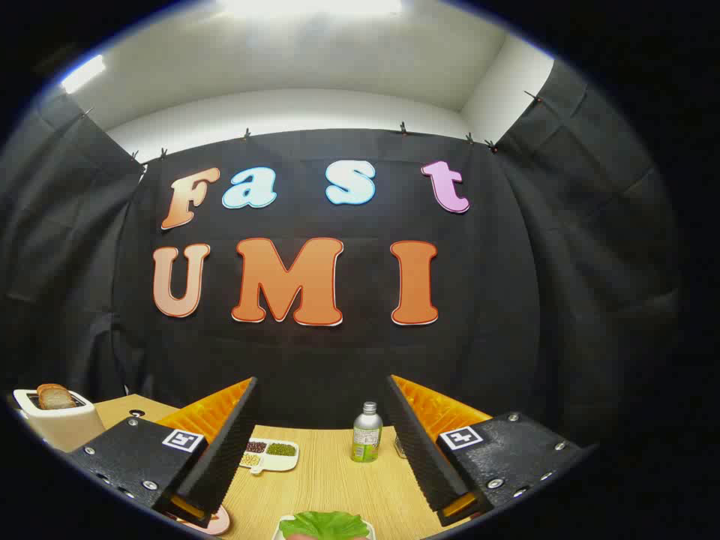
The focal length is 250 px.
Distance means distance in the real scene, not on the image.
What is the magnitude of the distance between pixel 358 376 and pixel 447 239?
648 millimetres

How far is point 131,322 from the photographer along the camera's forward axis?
75.2cm

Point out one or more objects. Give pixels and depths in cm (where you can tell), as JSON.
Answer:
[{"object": "cream-white boxy toaster", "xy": [59, 424]}, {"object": "small metal bottle", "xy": [367, 433], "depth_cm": 39.5}, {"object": "pale wood-grain table", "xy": [325, 480]}, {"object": "ruffled bright green lettuce leaf", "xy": [325, 524]}, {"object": "pinkish round plate", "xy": [212, 522]}, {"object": "white tray", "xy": [277, 535]}]

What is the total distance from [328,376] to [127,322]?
999 millimetres

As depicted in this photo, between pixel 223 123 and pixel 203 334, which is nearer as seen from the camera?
pixel 203 334

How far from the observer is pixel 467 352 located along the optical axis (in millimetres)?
783

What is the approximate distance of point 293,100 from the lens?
1.23 m

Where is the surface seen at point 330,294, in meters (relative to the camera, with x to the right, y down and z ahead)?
(-0.097, 0.092, 0.803)

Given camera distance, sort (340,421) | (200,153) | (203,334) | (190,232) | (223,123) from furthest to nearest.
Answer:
(223,123)
(200,153)
(190,232)
(203,334)
(340,421)

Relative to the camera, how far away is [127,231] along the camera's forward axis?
84.0 cm

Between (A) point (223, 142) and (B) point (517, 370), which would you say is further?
(A) point (223, 142)

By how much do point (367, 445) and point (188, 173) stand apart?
1.48 metres

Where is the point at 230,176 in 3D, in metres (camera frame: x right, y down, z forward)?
(-0.580, -0.510, 0.952)

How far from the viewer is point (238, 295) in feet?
2.61

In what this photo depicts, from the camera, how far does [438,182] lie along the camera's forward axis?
979mm

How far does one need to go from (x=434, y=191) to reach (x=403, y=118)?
0.73m

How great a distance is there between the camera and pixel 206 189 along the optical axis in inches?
36.61

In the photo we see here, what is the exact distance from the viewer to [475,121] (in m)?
1.26
